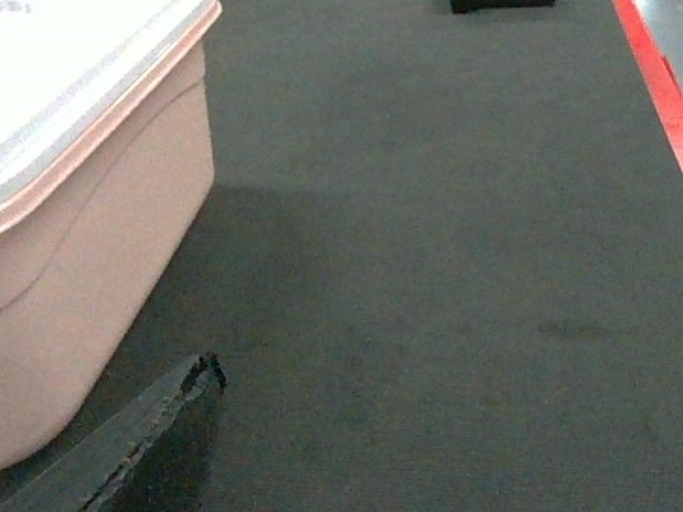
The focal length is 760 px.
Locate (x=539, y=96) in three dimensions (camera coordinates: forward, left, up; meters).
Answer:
(0.691, -0.186, 0.151)

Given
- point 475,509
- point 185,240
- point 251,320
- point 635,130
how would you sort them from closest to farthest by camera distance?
point 475,509, point 251,320, point 185,240, point 635,130

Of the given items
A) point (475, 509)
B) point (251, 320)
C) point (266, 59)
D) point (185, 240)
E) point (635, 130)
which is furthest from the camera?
point (266, 59)

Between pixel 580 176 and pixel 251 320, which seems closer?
pixel 251 320

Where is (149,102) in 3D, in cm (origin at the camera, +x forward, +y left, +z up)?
(41.2, 10.0, 8.1)

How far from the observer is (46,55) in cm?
36.6

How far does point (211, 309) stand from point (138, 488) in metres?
0.376

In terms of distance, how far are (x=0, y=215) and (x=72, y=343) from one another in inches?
3.90

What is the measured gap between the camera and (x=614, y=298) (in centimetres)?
43.6

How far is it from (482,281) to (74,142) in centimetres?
24.6

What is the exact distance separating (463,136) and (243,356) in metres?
0.301

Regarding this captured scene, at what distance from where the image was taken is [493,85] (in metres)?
0.719

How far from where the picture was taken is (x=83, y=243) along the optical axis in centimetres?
36.3

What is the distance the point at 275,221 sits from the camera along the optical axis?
1.764 ft

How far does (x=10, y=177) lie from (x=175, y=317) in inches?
7.12

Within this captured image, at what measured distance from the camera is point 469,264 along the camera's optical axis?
476mm

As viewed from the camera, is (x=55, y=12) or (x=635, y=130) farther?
(x=635, y=130)

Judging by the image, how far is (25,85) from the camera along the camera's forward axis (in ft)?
1.096

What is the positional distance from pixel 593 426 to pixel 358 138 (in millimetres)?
352

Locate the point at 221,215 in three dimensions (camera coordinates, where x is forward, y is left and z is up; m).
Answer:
(0.547, 0.082, 0.029)

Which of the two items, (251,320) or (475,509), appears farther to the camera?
(251,320)

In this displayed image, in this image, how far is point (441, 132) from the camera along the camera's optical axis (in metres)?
0.641

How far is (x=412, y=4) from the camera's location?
0.954 m
